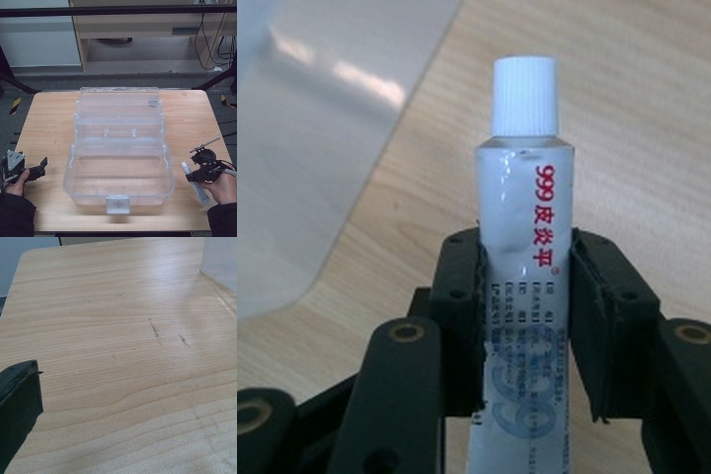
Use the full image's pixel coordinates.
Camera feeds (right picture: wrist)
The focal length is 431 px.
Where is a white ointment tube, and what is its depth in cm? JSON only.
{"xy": [524, 257], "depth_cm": 9.2}
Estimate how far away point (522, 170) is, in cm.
8.9
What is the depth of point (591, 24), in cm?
16.7
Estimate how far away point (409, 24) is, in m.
0.174
